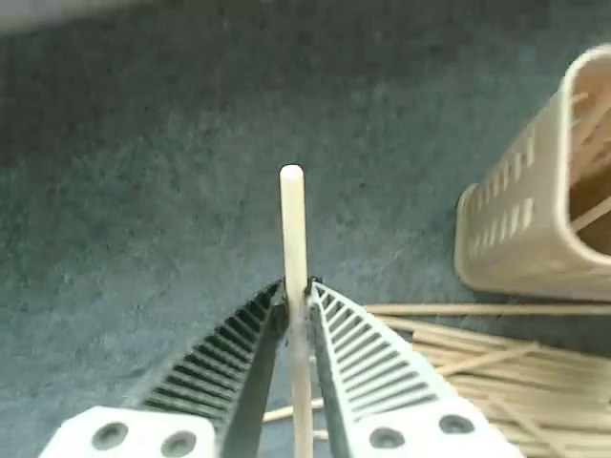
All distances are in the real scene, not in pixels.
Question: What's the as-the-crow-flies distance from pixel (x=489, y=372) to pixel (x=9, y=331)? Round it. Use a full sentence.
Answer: The 3D distance between pixel (x=489, y=372) and pixel (x=9, y=331) comes to 0.35 metres.

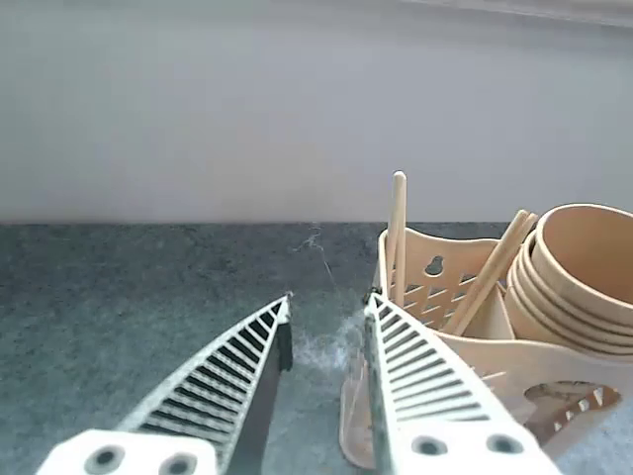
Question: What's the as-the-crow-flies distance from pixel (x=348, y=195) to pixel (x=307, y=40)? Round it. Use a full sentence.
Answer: The 3D distance between pixel (x=348, y=195) and pixel (x=307, y=40) comes to 0.17 metres.

